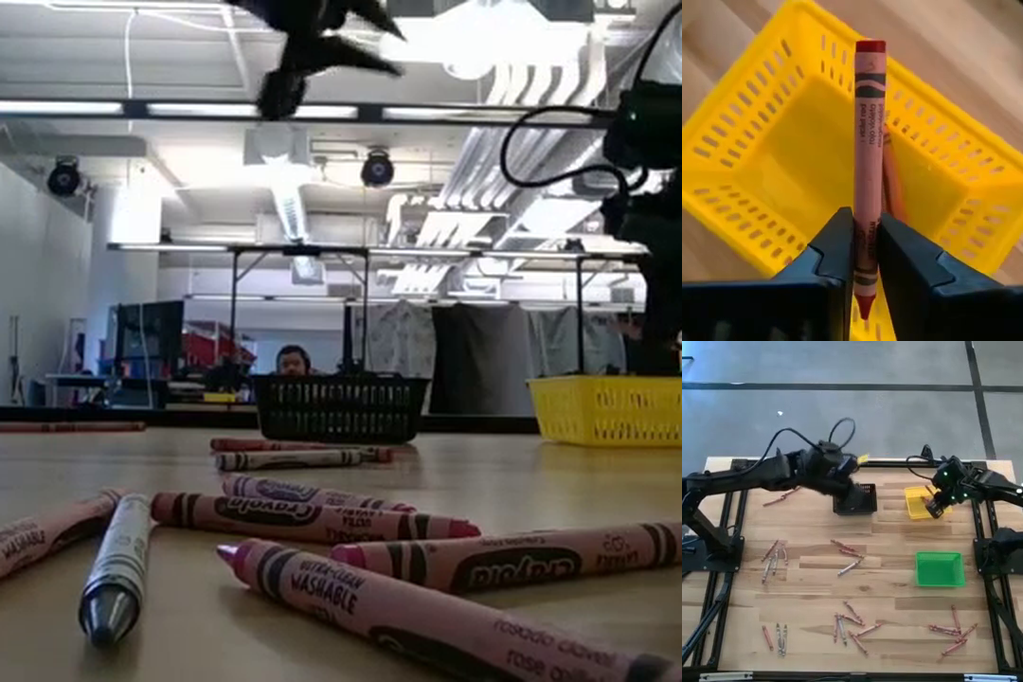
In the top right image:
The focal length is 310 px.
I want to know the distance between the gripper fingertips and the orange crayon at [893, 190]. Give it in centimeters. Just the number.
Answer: 8.1
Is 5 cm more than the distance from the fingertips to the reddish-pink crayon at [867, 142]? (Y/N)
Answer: Y
